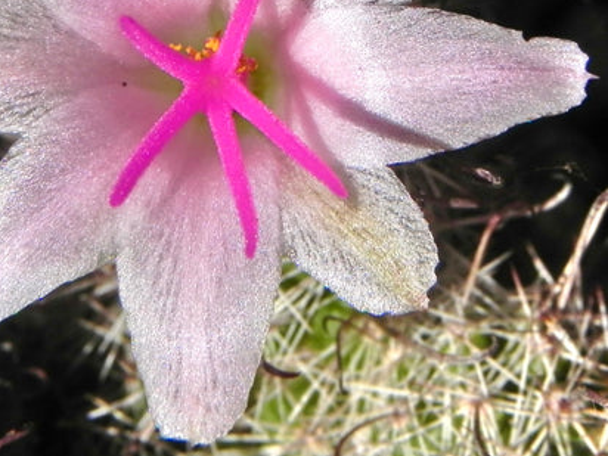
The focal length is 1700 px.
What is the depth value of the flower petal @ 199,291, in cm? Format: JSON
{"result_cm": 5.8}
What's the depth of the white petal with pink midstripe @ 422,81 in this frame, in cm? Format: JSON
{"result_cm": 5.7}
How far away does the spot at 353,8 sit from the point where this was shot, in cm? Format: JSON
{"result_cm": 5.8}
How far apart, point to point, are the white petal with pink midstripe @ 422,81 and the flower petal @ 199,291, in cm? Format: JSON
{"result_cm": 1.0}
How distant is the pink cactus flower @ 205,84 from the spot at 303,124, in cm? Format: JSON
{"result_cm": 0.5}
